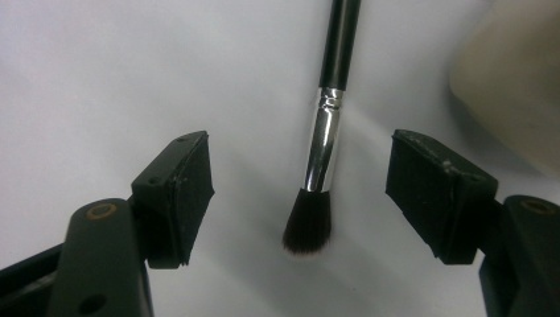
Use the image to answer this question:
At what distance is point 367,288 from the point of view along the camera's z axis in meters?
0.145

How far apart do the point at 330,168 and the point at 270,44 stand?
64mm

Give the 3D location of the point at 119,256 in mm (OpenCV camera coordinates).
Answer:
(-31, 19, 55)

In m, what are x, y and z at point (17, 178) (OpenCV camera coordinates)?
(-0.155, 0.012, 0.169)

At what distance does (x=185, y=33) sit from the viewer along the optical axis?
13.9 cm

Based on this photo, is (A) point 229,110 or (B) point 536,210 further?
(A) point 229,110

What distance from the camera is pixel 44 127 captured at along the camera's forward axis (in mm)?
160

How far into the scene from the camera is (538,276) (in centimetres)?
5.1

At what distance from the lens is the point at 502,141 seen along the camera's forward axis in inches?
4.83

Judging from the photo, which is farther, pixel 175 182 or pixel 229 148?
pixel 229 148

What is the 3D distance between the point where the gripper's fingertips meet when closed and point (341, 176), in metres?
0.033

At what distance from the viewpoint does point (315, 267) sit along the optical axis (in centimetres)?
14.8

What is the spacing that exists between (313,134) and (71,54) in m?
0.134

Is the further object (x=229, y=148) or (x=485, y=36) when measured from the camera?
(x=229, y=148)

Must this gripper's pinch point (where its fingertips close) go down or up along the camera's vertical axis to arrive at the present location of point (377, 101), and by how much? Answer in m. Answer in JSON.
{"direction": "up", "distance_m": 0.035}

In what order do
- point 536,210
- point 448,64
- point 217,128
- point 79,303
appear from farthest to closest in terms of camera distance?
point 217,128
point 448,64
point 536,210
point 79,303

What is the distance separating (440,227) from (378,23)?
9.0 centimetres

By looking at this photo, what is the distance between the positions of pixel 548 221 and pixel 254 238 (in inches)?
4.61

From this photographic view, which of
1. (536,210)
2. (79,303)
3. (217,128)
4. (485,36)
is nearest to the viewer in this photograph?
(79,303)

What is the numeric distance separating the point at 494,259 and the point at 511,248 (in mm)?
12

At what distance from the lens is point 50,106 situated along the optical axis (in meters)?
0.157

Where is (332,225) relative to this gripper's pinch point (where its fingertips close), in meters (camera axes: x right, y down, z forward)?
(0.018, 0.025, 0.031)

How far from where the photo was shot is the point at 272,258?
0.151m

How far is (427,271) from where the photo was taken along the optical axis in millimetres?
139

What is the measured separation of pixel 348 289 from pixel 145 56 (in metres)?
0.157

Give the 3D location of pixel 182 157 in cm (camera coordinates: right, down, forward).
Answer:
(-2.7, 0.0, 8.2)

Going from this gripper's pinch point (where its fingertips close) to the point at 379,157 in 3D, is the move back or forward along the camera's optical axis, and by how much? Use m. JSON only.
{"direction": "forward", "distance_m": 0.021}
